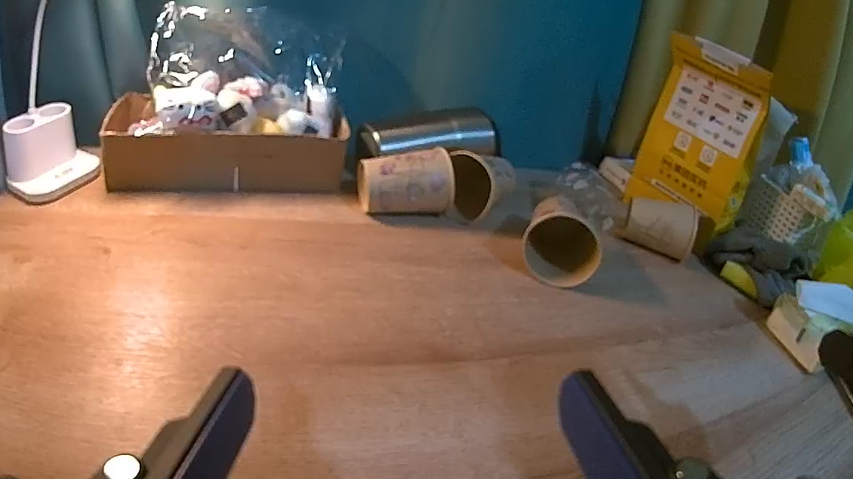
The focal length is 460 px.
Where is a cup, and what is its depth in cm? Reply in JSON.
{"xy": [407, 182], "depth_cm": 44.8}
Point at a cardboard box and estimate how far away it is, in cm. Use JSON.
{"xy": [160, 161], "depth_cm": 41.2}
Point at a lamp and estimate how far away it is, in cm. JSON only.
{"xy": [47, 164], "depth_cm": 39.0}
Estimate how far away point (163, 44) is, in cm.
39.8
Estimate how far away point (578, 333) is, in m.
0.372
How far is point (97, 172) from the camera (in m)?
0.434
